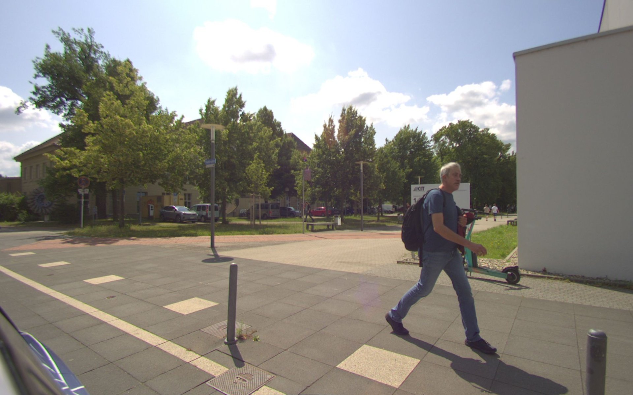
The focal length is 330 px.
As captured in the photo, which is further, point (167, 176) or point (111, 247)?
point (167, 176)

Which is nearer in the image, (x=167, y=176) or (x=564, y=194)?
(x=564, y=194)

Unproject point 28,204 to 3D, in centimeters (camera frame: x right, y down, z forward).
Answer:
(-2876, 84, 3337)

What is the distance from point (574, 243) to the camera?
6172 mm

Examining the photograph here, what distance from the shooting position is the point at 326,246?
1102cm

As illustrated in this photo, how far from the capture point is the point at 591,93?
19.9ft

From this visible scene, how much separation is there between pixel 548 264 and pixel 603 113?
286 cm

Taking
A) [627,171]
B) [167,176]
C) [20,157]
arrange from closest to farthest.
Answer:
[627,171]
[167,176]
[20,157]

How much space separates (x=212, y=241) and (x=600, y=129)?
11.8 meters

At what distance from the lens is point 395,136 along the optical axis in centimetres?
3741

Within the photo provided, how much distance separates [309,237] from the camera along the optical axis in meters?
14.6

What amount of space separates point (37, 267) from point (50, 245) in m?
5.14

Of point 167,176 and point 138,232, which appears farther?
point 167,176

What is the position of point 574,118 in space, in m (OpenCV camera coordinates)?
(4.96, -1.42, 6.21)

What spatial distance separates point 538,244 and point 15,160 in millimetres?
57742

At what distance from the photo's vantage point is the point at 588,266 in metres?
6.05

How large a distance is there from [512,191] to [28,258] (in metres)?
84.0

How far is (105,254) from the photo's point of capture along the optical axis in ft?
31.1

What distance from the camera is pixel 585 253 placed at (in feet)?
20.0

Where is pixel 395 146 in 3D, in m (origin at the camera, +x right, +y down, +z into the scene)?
(9.24, -5.40, 36.34)

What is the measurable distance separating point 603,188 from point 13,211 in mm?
43262

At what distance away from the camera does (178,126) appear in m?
19.5

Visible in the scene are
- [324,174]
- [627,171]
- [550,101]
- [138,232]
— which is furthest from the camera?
[324,174]
